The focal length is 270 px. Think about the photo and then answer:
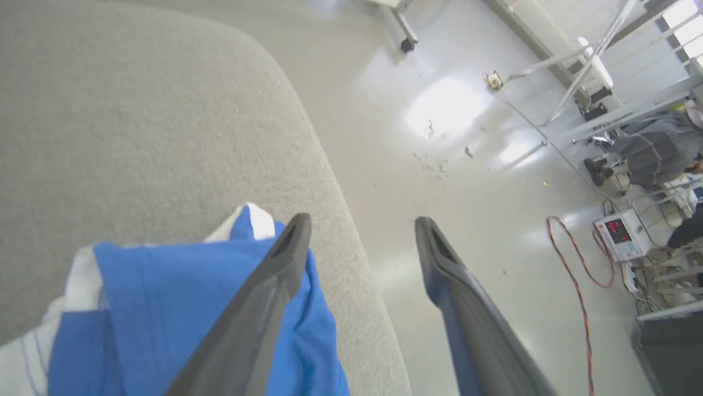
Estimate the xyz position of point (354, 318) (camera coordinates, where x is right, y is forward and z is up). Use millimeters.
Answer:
(3, 240, -107)

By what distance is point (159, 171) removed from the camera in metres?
0.184

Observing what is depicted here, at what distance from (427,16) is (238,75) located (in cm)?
157.9

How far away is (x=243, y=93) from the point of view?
252 millimetres

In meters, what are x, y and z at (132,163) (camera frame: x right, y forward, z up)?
(-0.145, 0.177, 0.023)

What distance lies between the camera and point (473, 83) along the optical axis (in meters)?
1.457

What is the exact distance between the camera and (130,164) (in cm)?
17.6

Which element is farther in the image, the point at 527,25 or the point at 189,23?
the point at 527,25

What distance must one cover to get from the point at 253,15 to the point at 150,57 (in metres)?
0.770

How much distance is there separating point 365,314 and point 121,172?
217 mm

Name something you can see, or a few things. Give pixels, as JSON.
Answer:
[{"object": "floor", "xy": [467, 165]}]

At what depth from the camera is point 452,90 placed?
130.3 cm

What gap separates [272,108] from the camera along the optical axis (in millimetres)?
271

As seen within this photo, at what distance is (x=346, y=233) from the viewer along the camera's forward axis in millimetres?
274

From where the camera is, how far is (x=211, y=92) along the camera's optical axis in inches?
9.09

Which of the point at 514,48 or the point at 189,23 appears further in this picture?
the point at 514,48

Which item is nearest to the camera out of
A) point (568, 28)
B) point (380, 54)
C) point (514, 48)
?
point (380, 54)

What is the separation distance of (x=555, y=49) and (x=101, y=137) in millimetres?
3192
